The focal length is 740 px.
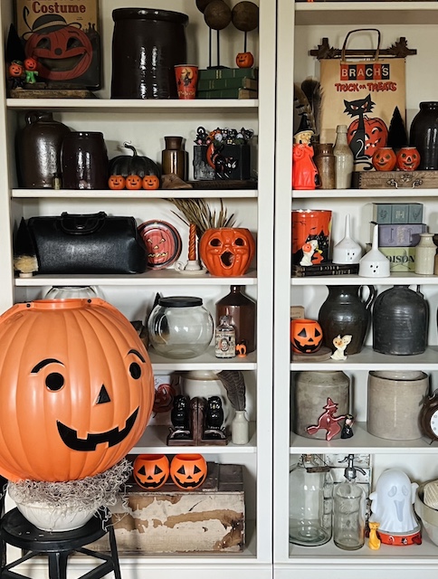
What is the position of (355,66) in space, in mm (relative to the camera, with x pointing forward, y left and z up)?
(2805, -513, 841)

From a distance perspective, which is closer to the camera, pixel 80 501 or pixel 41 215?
pixel 80 501

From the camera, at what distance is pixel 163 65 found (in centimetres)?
263

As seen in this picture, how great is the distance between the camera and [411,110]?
285 cm

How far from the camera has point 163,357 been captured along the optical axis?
8.98 feet

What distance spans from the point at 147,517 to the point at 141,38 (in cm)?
172

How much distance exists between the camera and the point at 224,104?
2.54 m

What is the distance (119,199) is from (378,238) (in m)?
1.00

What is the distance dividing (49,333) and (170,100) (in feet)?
3.05

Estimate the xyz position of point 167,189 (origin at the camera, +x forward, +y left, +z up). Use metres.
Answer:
(2.67, 0.18, 0.36)

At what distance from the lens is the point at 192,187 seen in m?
2.67

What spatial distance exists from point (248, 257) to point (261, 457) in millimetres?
717

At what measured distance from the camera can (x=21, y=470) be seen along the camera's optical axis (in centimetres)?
221

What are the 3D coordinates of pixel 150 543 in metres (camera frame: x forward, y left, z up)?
(2.73, 0.25, -0.93)

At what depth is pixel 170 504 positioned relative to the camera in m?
2.71

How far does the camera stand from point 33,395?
6.84ft

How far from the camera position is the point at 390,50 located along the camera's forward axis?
110 inches

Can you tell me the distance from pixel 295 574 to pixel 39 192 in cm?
164

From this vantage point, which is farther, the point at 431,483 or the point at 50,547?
the point at 431,483

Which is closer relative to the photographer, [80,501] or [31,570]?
[80,501]

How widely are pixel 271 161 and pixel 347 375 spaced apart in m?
0.97
